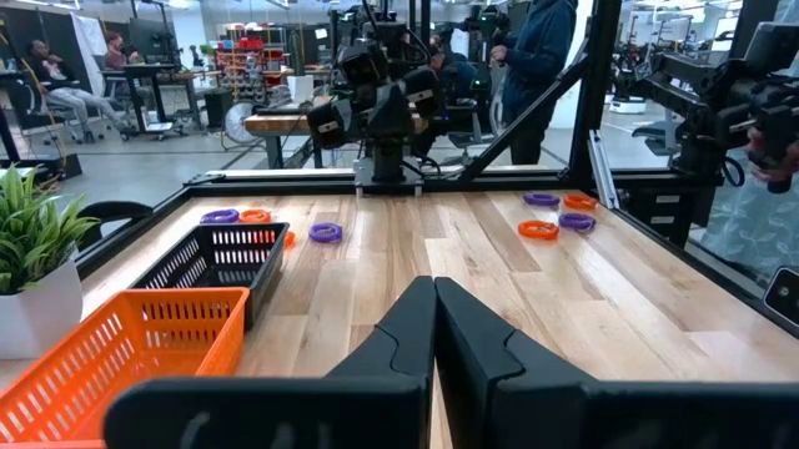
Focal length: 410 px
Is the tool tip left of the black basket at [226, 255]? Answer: Nope
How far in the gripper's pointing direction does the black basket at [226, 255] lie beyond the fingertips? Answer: For the fingertips to be even with the black basket at [226, 255], the arm must advance 352 mm.
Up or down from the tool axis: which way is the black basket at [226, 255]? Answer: In the gripper's frame, the vertical direction toward the black basket at [226, 255] is down.
